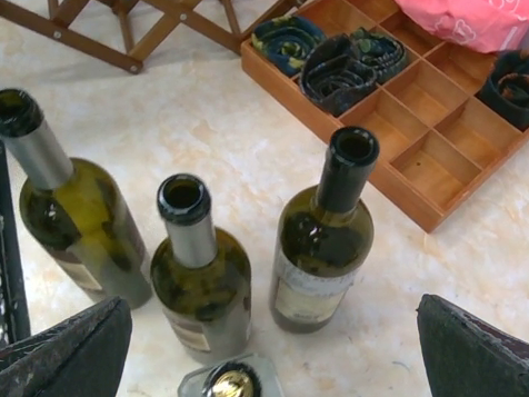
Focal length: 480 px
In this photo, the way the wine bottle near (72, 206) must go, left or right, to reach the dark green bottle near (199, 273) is right.
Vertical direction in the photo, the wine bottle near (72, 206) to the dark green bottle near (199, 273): down.
